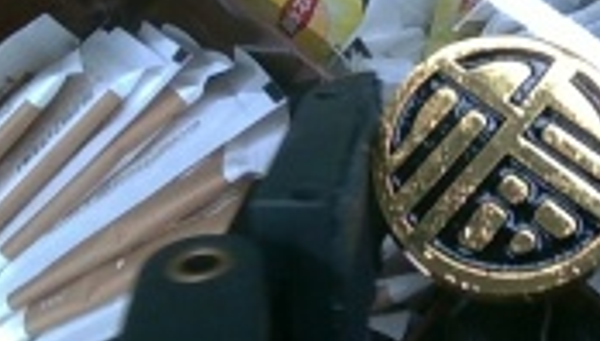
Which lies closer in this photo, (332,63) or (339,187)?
(339,187)

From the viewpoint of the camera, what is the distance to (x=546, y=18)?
0.131 metres

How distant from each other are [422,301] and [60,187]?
7.9 centimetres

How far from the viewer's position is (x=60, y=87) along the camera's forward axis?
0.541ft

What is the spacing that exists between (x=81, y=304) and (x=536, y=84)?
0.091 m

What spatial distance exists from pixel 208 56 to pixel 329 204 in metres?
0.098

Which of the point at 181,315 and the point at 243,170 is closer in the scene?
the point at 181,315

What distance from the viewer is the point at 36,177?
160mm

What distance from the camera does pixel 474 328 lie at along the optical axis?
11.5cm

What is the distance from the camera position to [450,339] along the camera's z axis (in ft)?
0.377

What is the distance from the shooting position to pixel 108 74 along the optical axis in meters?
0.167

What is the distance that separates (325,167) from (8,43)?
10.0 centimetres

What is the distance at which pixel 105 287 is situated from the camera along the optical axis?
14.0 cm

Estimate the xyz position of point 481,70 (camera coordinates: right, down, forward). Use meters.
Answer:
(0.021, -0.012, 0.086)

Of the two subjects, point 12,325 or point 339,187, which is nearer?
point 339,187

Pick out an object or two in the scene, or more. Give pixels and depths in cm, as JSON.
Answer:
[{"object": "round gold-and-black knob", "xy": [512, 167], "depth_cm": 8.3}]

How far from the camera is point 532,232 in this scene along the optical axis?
0.265 feet

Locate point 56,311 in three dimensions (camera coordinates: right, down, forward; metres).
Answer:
(-0.040, 0.023, 0.142)
